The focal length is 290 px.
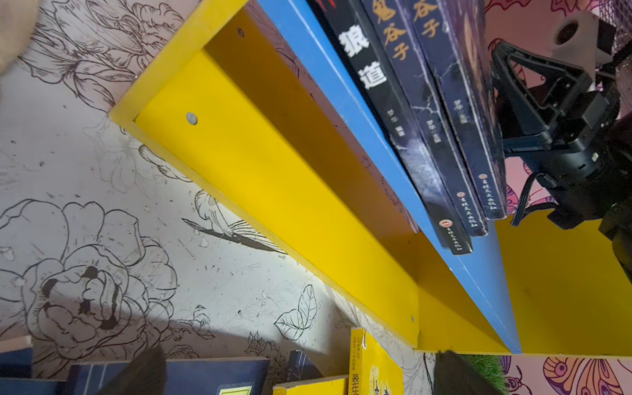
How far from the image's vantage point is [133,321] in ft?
0.561

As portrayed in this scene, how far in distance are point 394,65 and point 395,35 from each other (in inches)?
0.50

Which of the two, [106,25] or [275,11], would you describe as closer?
[275,11]

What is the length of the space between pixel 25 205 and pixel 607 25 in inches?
18.81

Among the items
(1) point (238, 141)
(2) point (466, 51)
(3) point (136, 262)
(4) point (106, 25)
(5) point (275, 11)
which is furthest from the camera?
(1) point (238, 141)

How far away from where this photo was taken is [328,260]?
1.089ft

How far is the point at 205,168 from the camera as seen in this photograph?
0.228 m

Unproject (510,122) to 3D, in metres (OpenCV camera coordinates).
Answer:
(0.189, -0.069, 0.301)

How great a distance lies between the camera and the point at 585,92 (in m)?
0.274

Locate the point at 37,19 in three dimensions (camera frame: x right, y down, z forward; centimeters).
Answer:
(-16.7, -10.0, 16.7)

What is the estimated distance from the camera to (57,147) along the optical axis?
16.1 cm

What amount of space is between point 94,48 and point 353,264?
0.317 meters

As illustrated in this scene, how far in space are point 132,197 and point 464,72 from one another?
0.668 ft

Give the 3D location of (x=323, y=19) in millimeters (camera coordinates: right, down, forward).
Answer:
(3, -75, 134)

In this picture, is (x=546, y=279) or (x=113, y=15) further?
(x=546, y=279)

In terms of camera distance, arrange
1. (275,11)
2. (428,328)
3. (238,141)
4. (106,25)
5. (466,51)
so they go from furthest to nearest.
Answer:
(428,328)
(238,141)
(106,25)
(466,51)
(275,11)

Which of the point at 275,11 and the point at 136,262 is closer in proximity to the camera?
the point at 275,11

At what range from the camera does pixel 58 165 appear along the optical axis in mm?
159

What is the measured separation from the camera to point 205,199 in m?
0.232

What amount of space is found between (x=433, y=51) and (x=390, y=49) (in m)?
0.020

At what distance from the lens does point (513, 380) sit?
2.174ft

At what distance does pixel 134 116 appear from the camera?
0.604 ft

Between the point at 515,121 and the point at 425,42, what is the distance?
8.40 inches
